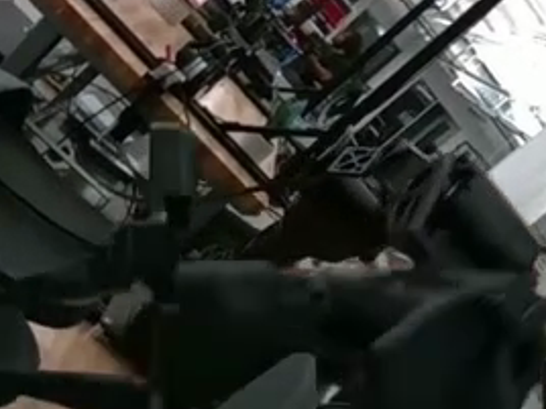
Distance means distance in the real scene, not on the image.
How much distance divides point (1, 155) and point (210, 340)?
30.3cm

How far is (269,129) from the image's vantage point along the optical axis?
2102 millimetres

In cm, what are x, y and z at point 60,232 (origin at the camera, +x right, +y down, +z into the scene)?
(-15.6, 2.3, 52.4)

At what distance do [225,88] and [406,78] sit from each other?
0.716 metres

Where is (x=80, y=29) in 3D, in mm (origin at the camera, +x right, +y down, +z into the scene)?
(-452, -417, 1737)

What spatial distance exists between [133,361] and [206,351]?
526mm

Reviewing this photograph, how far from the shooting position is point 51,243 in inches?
19.97

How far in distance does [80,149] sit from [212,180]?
1.210 meters

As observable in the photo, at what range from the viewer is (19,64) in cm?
181.0

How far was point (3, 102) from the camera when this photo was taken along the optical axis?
1.765 ft

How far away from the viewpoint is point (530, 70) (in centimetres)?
522.0

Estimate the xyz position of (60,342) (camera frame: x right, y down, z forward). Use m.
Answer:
(-0.223, 0.149, 0.733)

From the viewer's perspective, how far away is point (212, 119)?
195.9 centimetres

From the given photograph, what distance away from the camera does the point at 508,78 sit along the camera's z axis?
5.283 meters

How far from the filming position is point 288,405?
8.3 cm

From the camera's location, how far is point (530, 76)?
5214 millimetres
